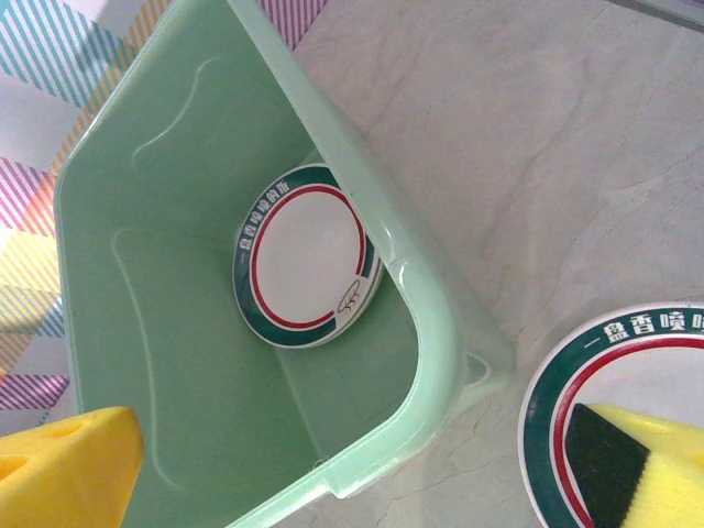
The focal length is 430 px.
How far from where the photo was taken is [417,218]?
383mm

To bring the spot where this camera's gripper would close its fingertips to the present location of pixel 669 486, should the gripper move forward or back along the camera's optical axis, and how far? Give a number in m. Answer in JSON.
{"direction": "back", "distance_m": 0.027}

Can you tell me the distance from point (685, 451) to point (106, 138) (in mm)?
431

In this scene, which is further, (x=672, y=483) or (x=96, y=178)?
(x=96, y=178)

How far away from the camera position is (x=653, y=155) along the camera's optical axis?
11.42 inches

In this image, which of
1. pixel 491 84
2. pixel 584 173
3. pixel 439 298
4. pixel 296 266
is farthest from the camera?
pixel 296 266

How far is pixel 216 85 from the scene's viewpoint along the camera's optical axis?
1.241ft

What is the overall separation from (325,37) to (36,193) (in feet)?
1.257

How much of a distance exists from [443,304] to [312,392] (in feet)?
0.946

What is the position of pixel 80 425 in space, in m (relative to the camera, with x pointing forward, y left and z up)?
(0.081, 0.050, -0.030)

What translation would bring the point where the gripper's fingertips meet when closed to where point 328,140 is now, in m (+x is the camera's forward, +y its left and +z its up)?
(0.110, 0.010, 0.094)

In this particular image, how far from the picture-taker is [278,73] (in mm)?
234

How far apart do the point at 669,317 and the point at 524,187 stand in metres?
0.134

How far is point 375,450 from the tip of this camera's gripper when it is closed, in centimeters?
7.3

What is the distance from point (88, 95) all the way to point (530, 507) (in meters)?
0.557

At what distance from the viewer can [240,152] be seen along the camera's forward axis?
0.444 m

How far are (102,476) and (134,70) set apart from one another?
35.3cm

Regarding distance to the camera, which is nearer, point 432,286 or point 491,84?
point 432,286

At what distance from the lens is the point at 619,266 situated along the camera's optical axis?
0.288 metres

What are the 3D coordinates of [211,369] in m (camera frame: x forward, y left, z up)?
(0.378, 0.118, -0.091)

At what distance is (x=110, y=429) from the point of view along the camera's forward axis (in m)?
0.083

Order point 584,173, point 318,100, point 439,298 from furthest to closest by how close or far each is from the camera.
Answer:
point 584,173 → point 318,100 → point 439,298

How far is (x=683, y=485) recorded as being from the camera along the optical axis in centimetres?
6.3

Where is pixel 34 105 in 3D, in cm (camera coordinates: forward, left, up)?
(43.9, 32.0, 16.5)

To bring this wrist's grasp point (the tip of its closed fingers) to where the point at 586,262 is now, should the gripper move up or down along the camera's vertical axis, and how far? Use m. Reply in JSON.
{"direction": "up", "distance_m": 0.037}

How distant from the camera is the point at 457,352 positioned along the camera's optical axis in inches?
5.85
